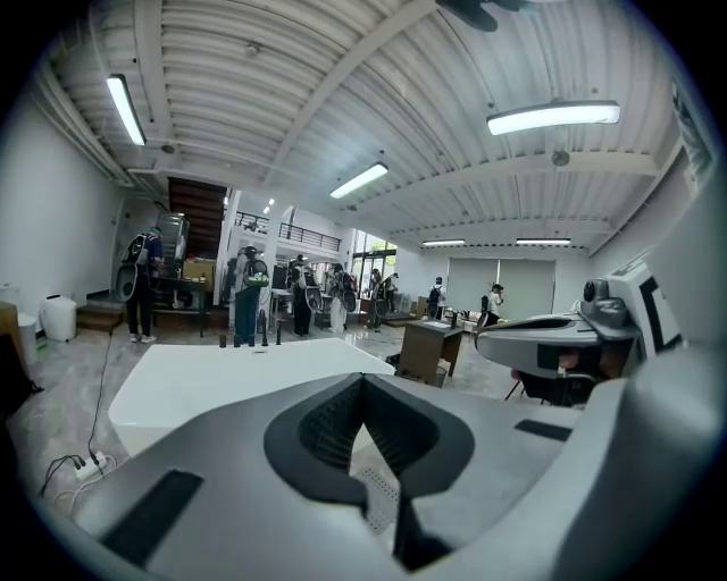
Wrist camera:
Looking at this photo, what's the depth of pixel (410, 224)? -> It's roughly 4032 millimeters from the lens.
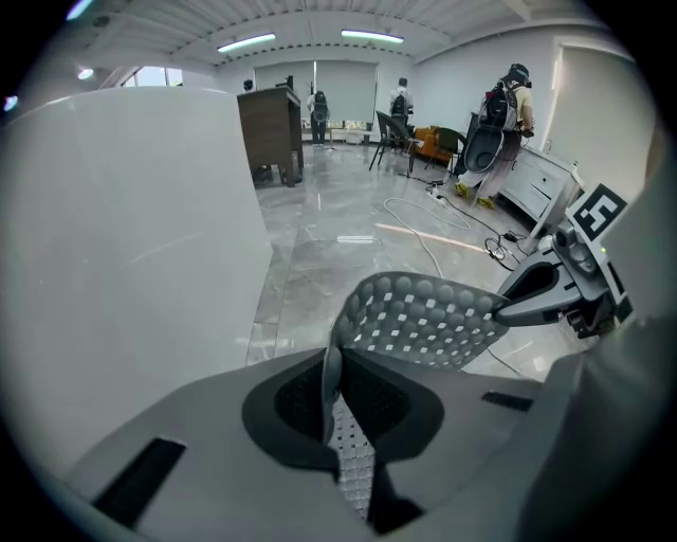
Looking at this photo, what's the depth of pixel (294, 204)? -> It's roughly 962 millimeters from the lens.
